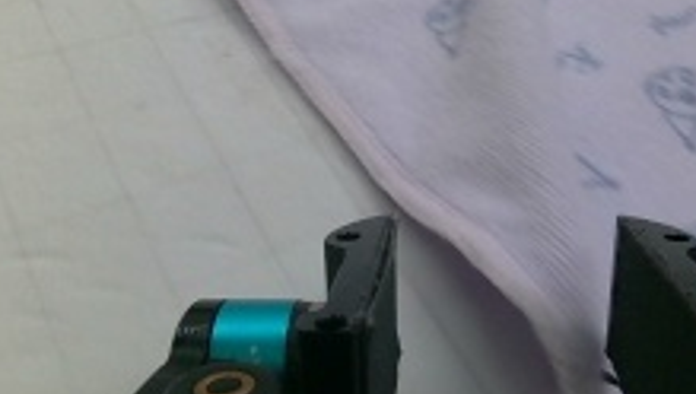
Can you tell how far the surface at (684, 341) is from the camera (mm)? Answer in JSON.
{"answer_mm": 73}
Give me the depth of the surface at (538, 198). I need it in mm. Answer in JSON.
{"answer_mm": 125}
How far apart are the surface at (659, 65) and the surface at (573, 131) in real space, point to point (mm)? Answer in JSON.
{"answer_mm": 43}
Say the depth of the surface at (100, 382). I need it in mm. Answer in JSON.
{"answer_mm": 117}
